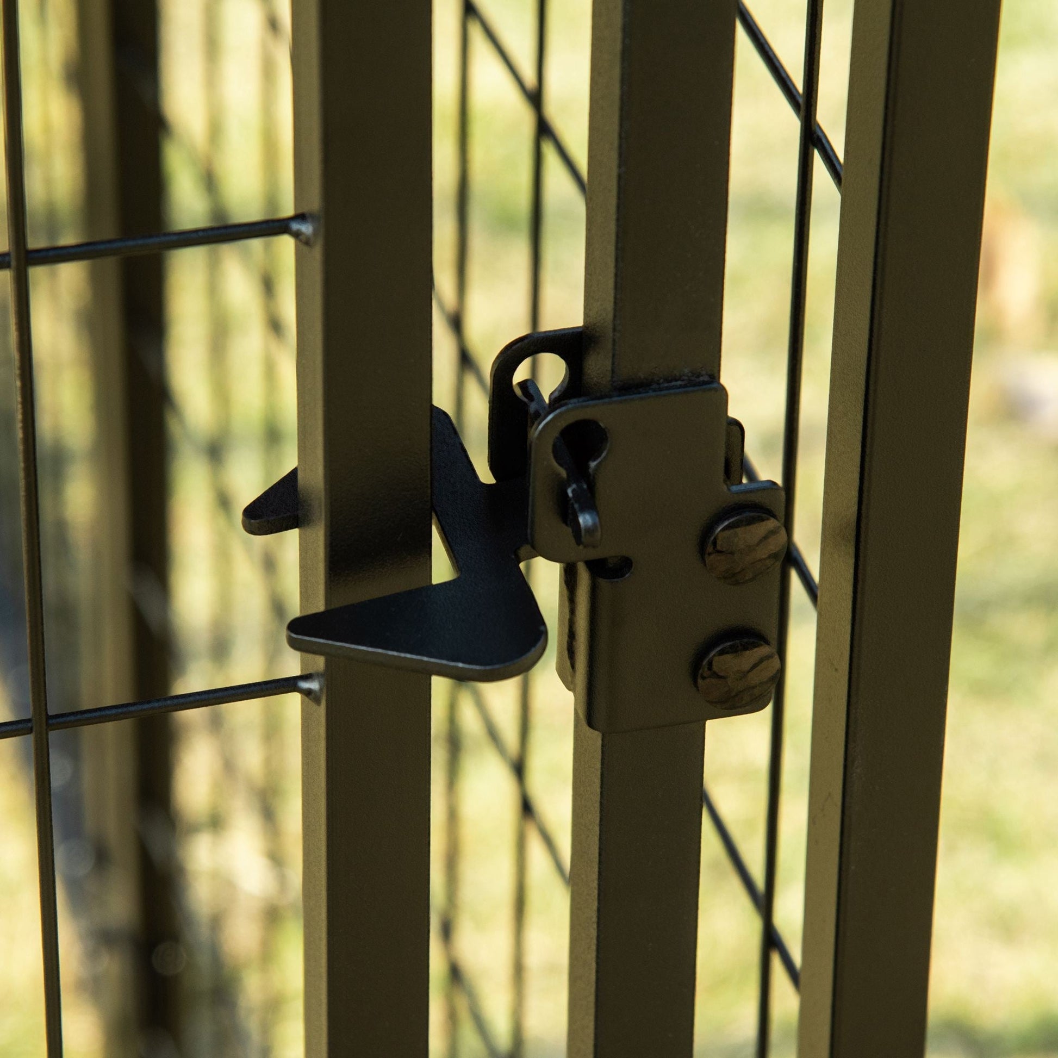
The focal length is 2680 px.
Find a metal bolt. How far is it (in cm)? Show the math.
Pixel: (739, 673)
Edge pixels: (698, 689), (778, 658)
Size in the image = sqrt((778 - 698)**2 + (689 - 658)**2) = 86 px
Real size ~ 1.4 cm
Depth = focal length * real size / size in the image = 2680 * 1.4 / 86 = 43.6 cm
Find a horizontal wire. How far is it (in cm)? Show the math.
Pixel: (521, 781)
Edge pixels: (470, 684), (567, 884)
Size in the image = sqrt((567 - 470)**2 + (884 - 684)**2) = 222 px
Real size ~ 5.0 cm
Depth = focal length * real size / size in the image = 2680 * 5.0 / 222 = 60.4 cm
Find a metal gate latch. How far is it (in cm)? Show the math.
Pixel: (607, 540)
Edge pixels: (242, 523), (784, 552)
Size in the image = sqrt((784 - 242)**2 + (552 - 523)**2) = 543 px
Real size ~ 8.8 cm
Depth = focal length * real size / size in the image = 2680 * 8.8 / 543 = 43.4 cm
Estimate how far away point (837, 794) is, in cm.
47.2
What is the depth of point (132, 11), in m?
0.759
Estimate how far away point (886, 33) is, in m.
0.429
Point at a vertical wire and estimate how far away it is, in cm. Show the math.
Pixel: (456, 415)
Edge pixels: (449, 1052), (464, 0)
Size in the image = sqrt((464 - 449)**2 + (1052 - 0)**2) = 1052 px
Real size ~ 24.0 cm
Depth = focal length * real size / size in the image = 2680 * 24.0 / 1052 = 61.1 cm
